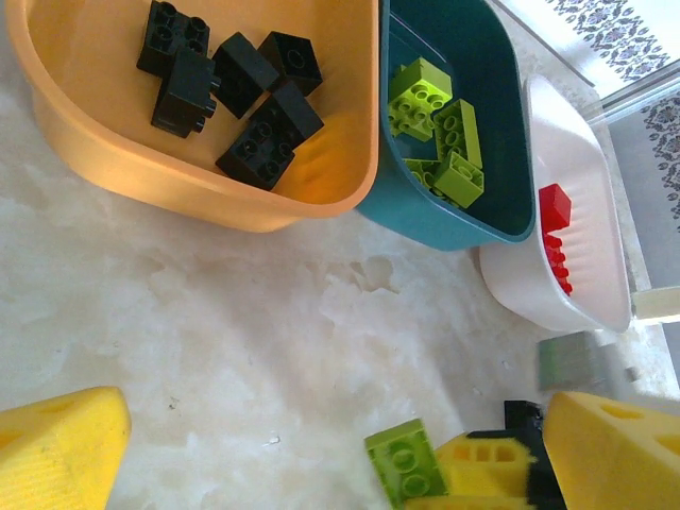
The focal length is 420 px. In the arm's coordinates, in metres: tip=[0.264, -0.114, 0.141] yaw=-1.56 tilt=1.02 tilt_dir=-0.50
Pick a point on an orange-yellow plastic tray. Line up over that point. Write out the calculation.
Orange-yellow plastic tray: at (77, 47)
Where the gripper would land: (160, 416)
Gap right in the picture: about -0.070 m
Gap up in the picture: about 0.170 m
Picture right, in the arm's axes = (cos(yaw), sin(yaw)) = (cos(-1.56), sin(-1.56)) = (0.011, -1.000)
Picture up, in the arm's axes = (-sin(yaw), cos(yaw)) = (1.000, 0.011)
Move = gap right * picture right + gap up * picture up = -0.070 * (0.011, -1.000) + 0.170 * (1.000, 0.011) = (0.169, 0.072) m
Target = tip + move = (0.264, -0.114) + (0.169, 0.072) = (0.433, -0.042) m
Length of the move = sqrt(0.169^2 + 0.072^2) = 0.184 m
Lined up to begin with (within 0.02 m)? 0.184 >= 0.02, so no
